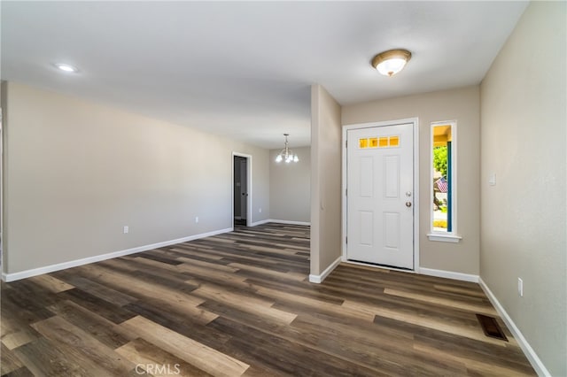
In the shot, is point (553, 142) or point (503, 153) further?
point (503, 153)

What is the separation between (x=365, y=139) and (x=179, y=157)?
3.75m

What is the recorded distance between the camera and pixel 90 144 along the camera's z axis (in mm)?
3635

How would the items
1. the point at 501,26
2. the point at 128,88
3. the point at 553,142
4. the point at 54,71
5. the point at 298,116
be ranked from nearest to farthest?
the point at 553,142
the point at 501,26
the point at 54,71
the point at 128,88
the point at 298,116

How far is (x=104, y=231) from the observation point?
3816mm

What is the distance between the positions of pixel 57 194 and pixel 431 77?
5.09 meters

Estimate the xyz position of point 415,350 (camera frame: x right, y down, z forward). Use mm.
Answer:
(958, 1176, 1718)

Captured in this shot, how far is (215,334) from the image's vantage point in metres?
1.91

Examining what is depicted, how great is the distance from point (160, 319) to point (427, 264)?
10.7 ft

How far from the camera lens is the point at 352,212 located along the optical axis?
12.2ft

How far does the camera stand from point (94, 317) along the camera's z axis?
7.06ft

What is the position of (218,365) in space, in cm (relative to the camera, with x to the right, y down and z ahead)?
(-43, 118, 158)

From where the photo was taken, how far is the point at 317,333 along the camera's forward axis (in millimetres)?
1935

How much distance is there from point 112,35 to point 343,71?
2240mm

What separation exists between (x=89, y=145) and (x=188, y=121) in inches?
67.0

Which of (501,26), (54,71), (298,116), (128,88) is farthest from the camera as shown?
(298,116)

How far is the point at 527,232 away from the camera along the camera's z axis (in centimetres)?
171

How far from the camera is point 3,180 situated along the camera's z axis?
9.52 ft

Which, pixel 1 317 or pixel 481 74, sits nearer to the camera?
pixel 1 317

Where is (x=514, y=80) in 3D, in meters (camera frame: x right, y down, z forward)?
(1.90, -0.89, 1.95)

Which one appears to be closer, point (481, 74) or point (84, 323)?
point (84, 323)

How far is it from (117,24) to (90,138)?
96.0 inches

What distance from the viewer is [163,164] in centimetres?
473
